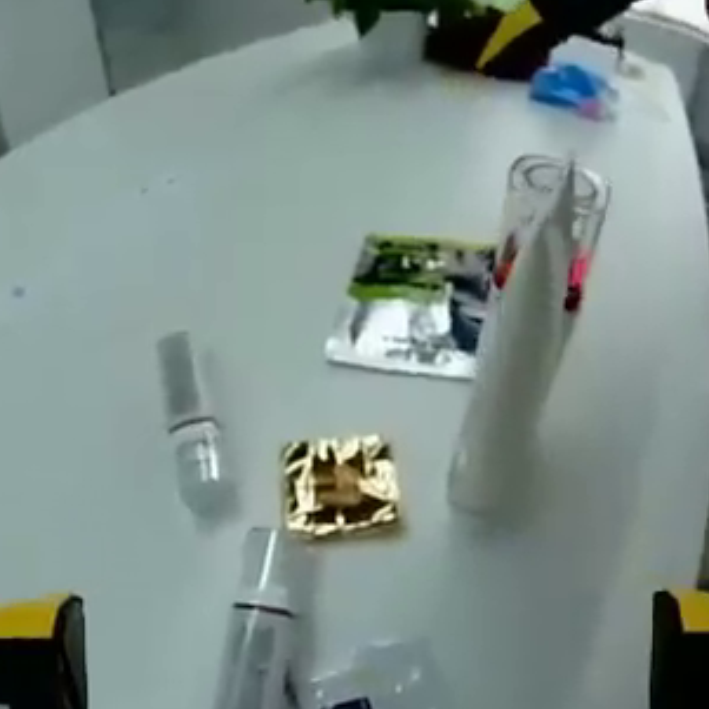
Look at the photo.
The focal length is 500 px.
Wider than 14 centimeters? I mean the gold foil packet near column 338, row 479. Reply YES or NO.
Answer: NO
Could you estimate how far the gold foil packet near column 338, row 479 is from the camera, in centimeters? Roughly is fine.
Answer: approximately 27 centimeters
